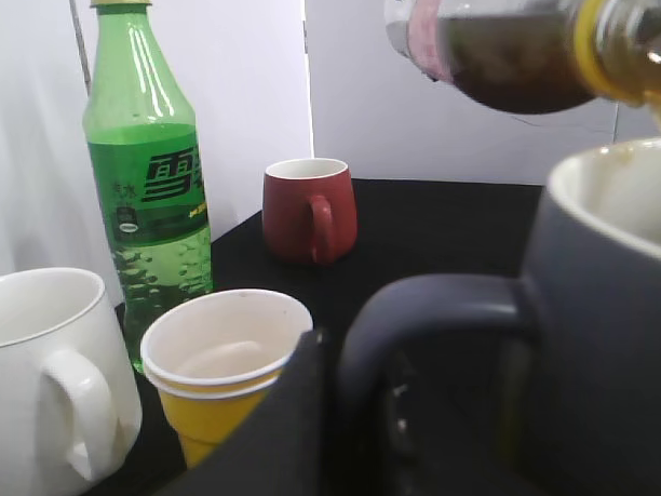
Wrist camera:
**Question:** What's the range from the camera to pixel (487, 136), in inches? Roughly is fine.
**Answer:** ~26 in

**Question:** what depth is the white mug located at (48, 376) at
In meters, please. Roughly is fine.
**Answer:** ~0.24 m

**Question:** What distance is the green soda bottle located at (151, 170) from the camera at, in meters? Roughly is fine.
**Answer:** ~0.29 m

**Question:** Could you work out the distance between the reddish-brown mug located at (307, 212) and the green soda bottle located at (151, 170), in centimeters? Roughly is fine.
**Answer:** ~19 cm

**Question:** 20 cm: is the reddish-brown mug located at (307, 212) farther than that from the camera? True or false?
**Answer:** True

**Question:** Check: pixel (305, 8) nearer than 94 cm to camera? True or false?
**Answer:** True

